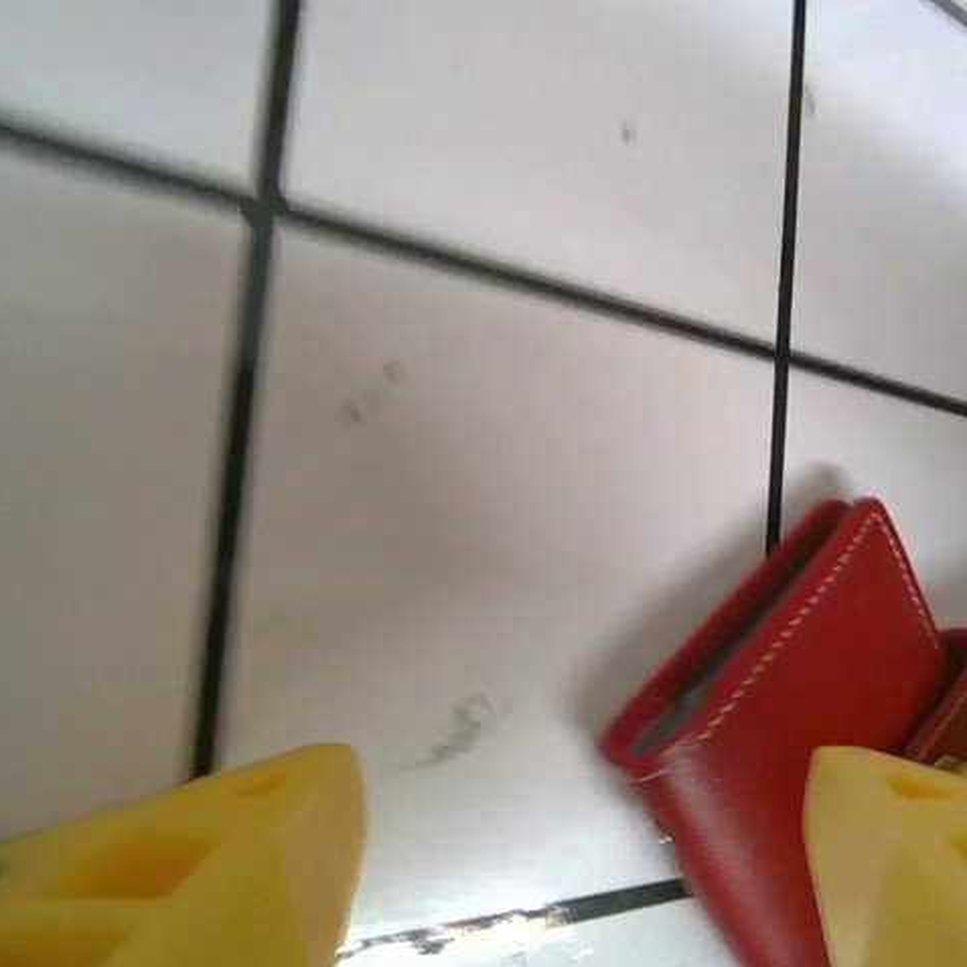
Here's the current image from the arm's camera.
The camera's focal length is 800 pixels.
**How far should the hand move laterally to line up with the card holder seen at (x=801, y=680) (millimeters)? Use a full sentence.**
For the fingers to line up with the card holder seen at (x=801, y=680), the hand should shift 38 mm right.

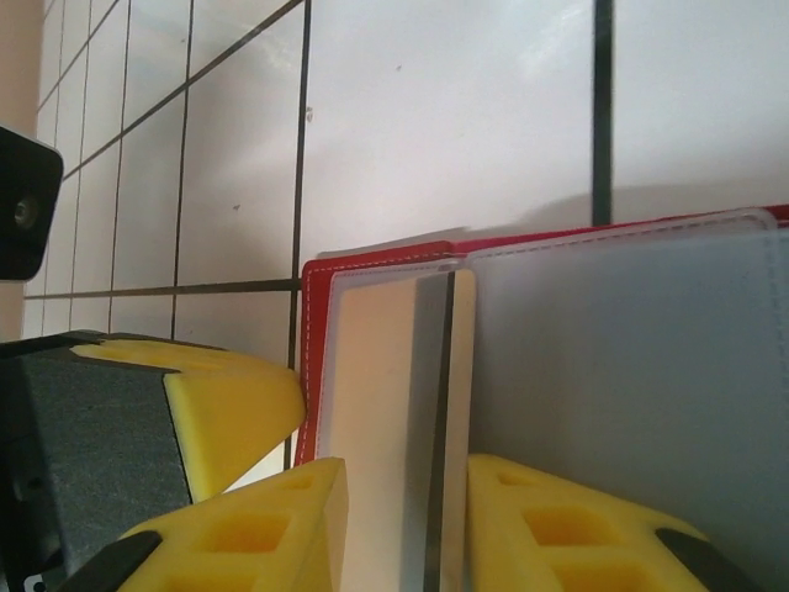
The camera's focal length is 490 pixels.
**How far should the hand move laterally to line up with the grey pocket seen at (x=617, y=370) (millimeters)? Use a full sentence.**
For the fingers to line up with the grey pocket seen at (x=617, y=370), the hand should shift 35 mm right.

